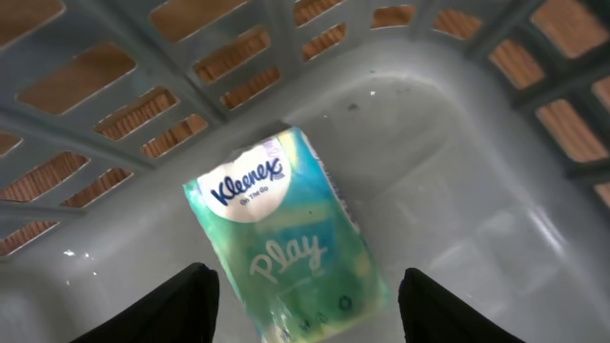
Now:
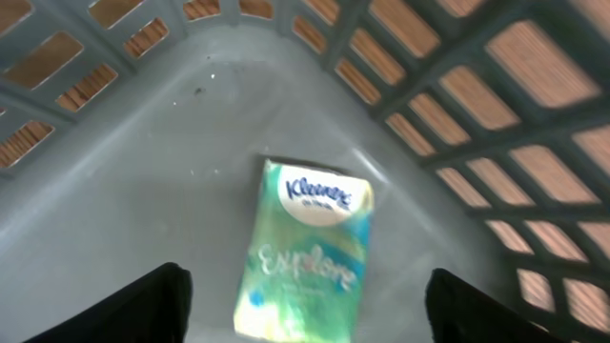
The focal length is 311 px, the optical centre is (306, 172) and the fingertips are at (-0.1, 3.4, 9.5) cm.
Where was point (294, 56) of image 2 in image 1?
[477, 85]
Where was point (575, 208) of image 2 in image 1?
out of view
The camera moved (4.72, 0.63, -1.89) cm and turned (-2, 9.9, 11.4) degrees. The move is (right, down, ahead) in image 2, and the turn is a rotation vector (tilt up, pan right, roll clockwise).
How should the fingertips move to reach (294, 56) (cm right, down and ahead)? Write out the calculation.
Match in image 1: (477, 85)
Lens distortion: small
Corrected for the turn = (477, 85) rotated by (2, -9.9, -11.4) degrees = (395, 55)
Disparity in x = 395 - 294 = 101 px
Pixels from centre = 395 - 306 = 89 px
Depth = (focal length * move right - pixels from centre * move ahead) / disparity = (311 * 4.72 - 89 * (-1.89)) / 101 = (1467.92 - (-168.21)) / 101 = 1636.13 / 101 = 16.2 cm
Right of the camera = (x - centre x) * depth / focal length = (294 - 306) * 16.2 / 311 = -0.6 cm
Down from the camera = (y - centre y) * depth / focal length = (56 - 172) * 16.2 / 311 = -6.0 cm
From the fingertips = (right, down, depth) - fingertips = (-0.6, -6.0, 16.2) - (-0.1, 3.4, 9.5) = (-0.5, -9.4, 6.7) cm
Is that point where the fingertips would close? no
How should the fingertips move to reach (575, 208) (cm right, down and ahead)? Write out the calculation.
Match in image 1: out of view, so can't triangulate
Depth by eye ≈ 10.2 cm
Right of the camera = (x - centre x) * depth / focal length = (575 - 306) * 10.2 / 311 = 8.8 cm
Down from the camera = (y - centre y) * depth / focal length = (208 - 172) * 10.2 / 311 = 1.2 cm
From the fingertips = (right, down, depth) - fingertips = (8.8, 1.2, 10.2) - (-0.1, 3.4, 9.5) = (8.9, -2.2, 0.7) cm
Is that point where the fingertips would close? no
